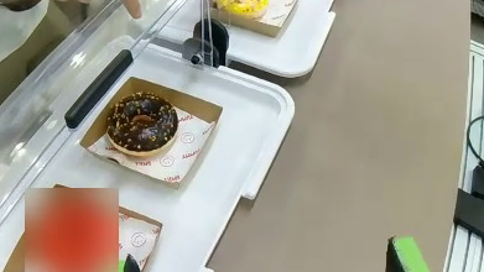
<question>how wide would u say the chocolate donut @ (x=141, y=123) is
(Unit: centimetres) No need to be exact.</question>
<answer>Edge to edge, the chocolate donut @ (x=141, y=123) spans 9 centimetres.</answer>
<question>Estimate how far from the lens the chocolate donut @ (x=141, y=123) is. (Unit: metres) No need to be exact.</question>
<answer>The estimated depth of the chocolate donut @ (x=141, y=123) from the camera is 0.57 metres.</answer>
